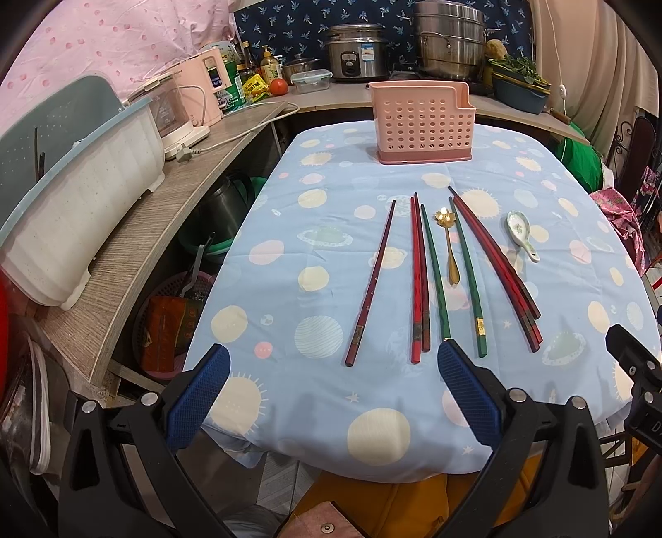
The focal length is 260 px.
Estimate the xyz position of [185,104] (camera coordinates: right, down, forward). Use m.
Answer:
(-0.412, -0.463, 0.520)

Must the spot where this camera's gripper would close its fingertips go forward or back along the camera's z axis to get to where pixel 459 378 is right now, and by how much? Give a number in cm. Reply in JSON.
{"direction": "back", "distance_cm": 4.5}

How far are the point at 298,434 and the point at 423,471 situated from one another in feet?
0.37

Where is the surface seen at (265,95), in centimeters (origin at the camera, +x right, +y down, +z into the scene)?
(-26.6, -68.9, 81.8)

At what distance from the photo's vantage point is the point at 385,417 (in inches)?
7.24

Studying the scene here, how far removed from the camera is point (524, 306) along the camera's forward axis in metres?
0.21

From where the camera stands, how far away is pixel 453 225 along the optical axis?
0.31 metres

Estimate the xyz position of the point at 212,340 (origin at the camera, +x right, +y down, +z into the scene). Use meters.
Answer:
(-0.133, 0.081, 0.256)

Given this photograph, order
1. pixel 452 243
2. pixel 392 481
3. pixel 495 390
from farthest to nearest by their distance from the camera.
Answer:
1. pixel 452 243
2. pixel 392 481
3. pixel 495 390

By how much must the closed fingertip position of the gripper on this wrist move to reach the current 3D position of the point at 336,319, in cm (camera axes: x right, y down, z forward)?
(0.5, 1.7, 12.2)

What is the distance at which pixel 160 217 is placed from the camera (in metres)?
0.32

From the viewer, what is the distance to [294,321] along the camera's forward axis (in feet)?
0.85

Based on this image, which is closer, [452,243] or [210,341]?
[210,341]

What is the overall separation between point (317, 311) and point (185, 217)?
0.803 ft

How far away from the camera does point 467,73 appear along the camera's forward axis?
611mm

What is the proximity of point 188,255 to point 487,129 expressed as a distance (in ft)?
2.90

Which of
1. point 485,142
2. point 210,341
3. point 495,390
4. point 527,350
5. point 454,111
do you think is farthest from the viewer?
point 485,142

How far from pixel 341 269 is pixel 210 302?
0.17 metres

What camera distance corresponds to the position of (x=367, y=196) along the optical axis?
371 millimetres

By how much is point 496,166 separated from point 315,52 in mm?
1102

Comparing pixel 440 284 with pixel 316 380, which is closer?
pixel 316 380

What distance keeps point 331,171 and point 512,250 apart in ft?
1.07

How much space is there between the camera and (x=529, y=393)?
6.36 inches

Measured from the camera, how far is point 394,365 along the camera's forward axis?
0.698 ft

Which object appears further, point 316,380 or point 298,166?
point 298,166

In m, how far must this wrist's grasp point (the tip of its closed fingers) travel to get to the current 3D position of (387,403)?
0.11

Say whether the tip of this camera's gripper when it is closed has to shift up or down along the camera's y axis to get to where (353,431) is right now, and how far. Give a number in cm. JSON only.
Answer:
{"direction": "down", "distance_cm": 10.2}
